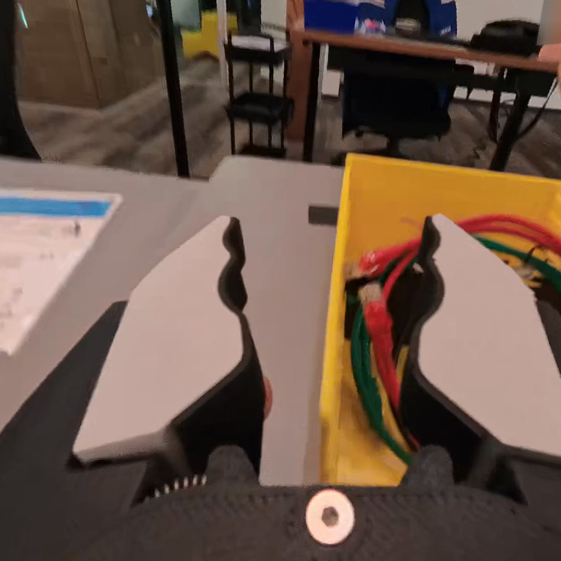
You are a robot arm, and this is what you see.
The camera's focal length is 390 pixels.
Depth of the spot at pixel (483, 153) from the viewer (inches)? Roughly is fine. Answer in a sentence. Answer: Its depth is about 110 inches.
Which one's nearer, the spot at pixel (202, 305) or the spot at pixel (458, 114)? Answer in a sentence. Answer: Pretty sure it's the spot at pixel (202, 305).
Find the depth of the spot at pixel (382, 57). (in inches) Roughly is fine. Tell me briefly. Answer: Close to 57 inches.
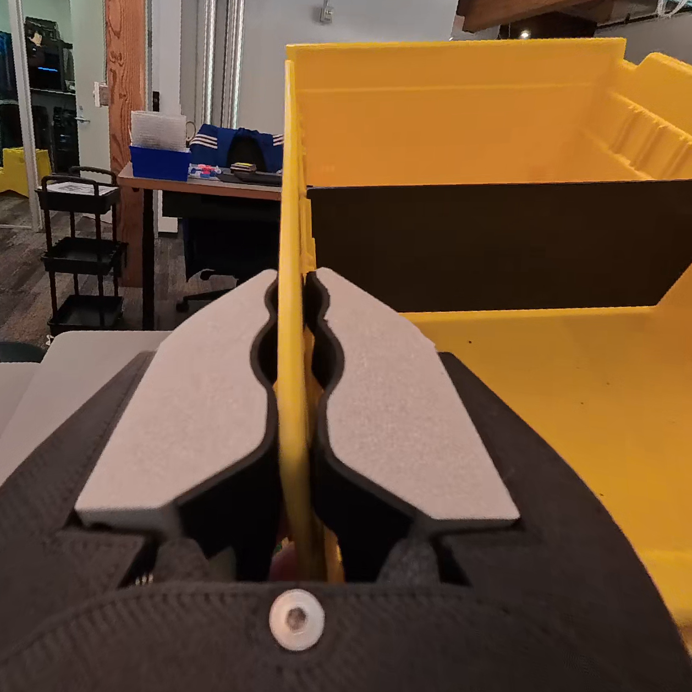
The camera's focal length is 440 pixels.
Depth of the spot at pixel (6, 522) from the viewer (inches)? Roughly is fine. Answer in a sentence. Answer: Its depth is about 2 inches.
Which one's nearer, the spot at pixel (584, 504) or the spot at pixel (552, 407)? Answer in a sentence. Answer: Pretty sure it's the spot at pixel (584, 504).
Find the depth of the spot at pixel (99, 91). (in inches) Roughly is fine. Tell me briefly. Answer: Close to 85 inches.
